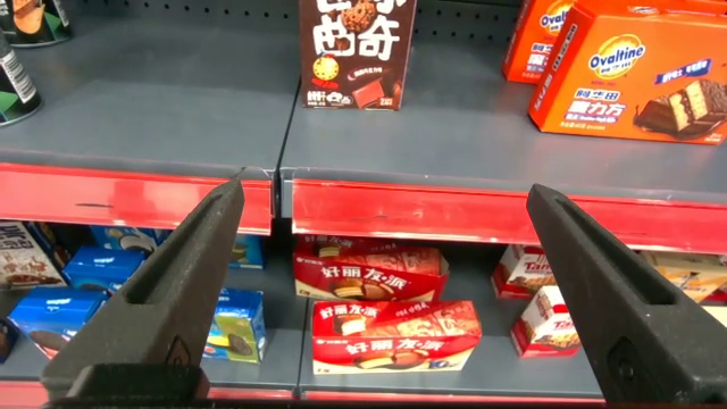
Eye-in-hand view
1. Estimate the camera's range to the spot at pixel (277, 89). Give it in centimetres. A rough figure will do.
33 cm
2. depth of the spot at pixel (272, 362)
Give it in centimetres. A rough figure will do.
53 cm
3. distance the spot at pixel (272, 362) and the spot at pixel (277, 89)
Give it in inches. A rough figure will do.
15 in
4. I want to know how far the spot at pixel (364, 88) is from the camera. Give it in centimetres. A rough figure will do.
30 cm
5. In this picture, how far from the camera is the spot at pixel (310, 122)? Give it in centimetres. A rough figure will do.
29 cm
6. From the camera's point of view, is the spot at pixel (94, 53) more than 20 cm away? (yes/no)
Yes
